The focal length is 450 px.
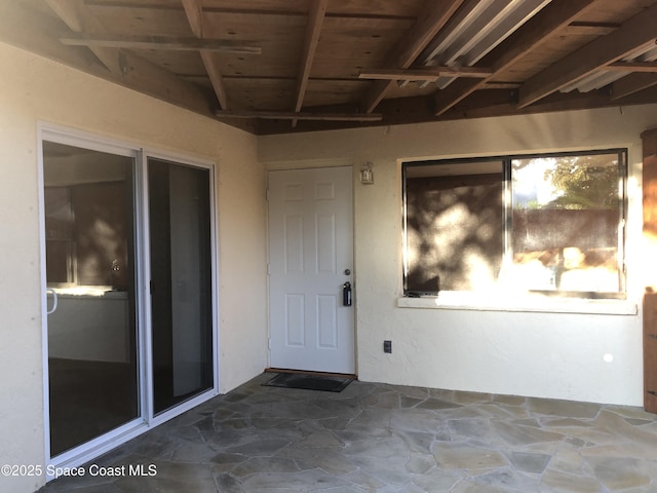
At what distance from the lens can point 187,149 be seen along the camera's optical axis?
12.1ft

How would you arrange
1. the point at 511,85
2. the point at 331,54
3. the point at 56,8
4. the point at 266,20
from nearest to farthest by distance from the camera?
the point at 56,8
the point at 266,20
the point at 331,54
the point at 511,85

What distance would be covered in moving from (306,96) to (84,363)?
8.95ft

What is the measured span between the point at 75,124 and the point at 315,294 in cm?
272

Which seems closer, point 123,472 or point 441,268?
point 123,472

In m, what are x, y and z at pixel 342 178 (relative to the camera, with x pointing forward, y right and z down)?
(4.59, 0.14, -0.69)

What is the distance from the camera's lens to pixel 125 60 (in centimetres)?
299

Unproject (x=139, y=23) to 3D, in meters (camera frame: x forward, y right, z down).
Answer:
(2.60, -1.09, -1.29)

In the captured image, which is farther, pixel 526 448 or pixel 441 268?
pixel 441 268

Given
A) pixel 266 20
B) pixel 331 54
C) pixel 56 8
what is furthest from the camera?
pixel 331 54

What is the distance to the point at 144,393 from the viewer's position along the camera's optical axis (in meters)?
3.29

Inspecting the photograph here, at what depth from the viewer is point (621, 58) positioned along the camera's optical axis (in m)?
2.74

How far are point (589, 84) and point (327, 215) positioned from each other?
2506mm

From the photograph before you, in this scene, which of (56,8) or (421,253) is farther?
(421,253)

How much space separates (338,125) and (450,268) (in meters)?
1.75

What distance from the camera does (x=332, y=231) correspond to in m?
4.64

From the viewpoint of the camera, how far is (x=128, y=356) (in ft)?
10.6

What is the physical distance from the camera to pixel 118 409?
10.3ft

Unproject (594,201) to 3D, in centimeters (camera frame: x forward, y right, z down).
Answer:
(380, 224, -38)

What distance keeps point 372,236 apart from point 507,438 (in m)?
2.06

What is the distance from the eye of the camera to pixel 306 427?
3359mm

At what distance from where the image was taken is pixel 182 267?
12.2 ft

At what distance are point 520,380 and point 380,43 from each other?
9.86ft
